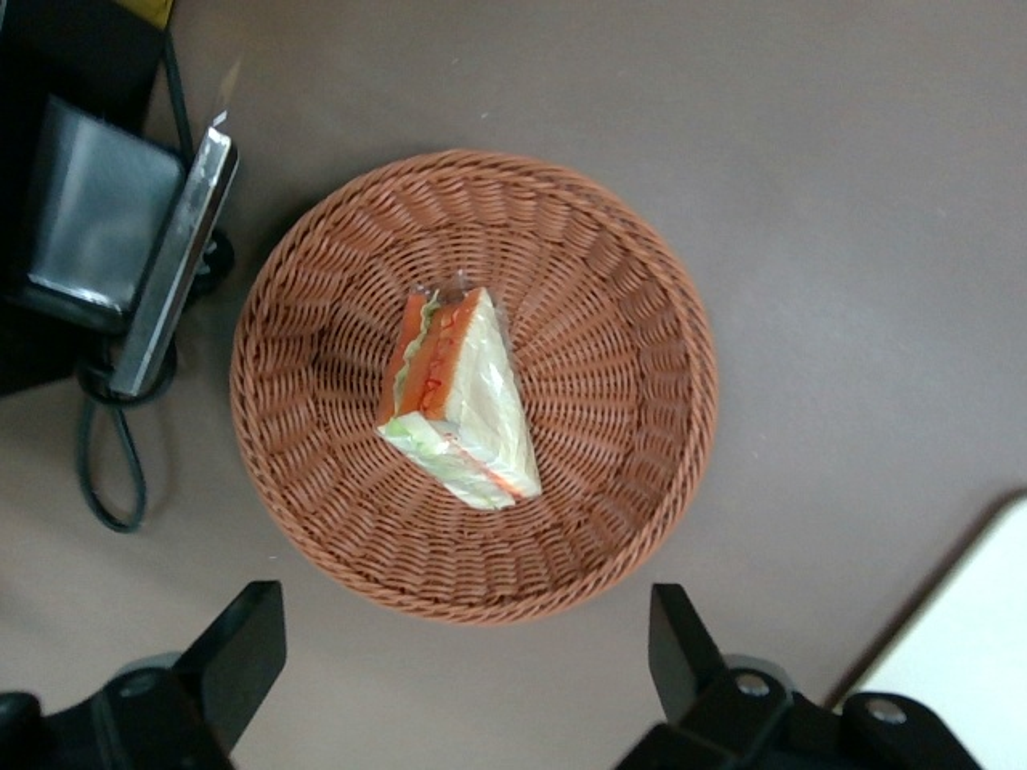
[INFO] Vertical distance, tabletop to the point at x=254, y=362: 51 mm
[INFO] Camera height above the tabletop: 416 mm
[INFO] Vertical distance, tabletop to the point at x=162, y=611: 0 mm
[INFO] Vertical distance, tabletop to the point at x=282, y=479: 45 mm
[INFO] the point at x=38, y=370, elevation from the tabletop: 50 mm
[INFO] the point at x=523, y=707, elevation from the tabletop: 0 mm
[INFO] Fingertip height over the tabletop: 270 mm
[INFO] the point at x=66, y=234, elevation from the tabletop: 67 mm
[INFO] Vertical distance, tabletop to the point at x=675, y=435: 47 mm
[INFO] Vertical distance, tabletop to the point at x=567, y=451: 17 mm
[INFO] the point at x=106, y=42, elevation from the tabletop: 54 mm
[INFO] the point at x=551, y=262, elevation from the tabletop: 16 mm
